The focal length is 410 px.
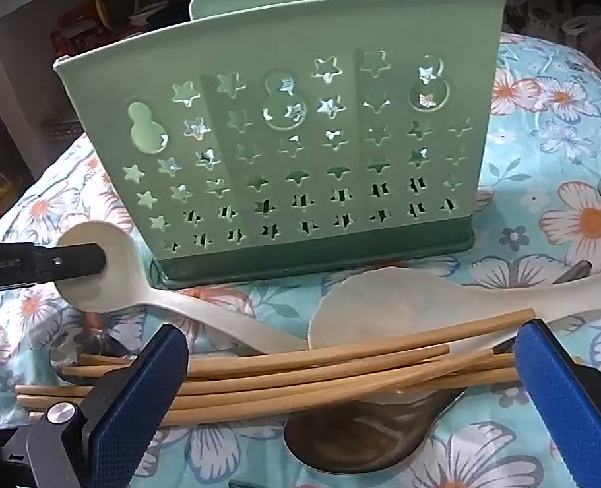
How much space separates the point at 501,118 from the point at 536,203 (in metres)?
0.086

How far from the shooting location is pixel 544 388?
3.34 inches

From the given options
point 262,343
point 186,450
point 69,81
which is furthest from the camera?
point 262,343

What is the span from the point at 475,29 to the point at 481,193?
12.9 centimetres

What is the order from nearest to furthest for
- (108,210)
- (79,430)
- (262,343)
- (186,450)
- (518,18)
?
1. (79,430)
2. (186,450)
3. (262,343)
4. (108,210)
5. (518,18)

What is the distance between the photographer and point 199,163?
17.6 centimetres

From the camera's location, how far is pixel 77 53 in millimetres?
832

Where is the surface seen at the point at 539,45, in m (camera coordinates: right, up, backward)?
(0.252, 0.212, -0.342)

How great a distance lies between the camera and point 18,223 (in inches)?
11.07

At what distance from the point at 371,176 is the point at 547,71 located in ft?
0.865

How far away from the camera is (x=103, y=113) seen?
0.502 ft

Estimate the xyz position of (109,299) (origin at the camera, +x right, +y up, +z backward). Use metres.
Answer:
(-0.112, -0.033, -0.218)

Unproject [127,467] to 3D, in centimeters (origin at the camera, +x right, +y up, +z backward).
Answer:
(-4.1, -5.2, -7.7)

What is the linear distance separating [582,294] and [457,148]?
9.9 cm

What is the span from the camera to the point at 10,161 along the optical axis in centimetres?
96.0

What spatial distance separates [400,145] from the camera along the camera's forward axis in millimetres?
167

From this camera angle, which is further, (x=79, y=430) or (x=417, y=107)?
(x=417, y=107)

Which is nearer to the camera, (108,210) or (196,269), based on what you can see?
(196,269)

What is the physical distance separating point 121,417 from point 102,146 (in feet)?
0.420

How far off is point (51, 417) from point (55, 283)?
6.23 inches

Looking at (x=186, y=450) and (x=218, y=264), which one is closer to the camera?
(x=186, y=450)

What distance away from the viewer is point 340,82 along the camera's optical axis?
147mm

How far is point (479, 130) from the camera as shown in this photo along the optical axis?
16.5 cm
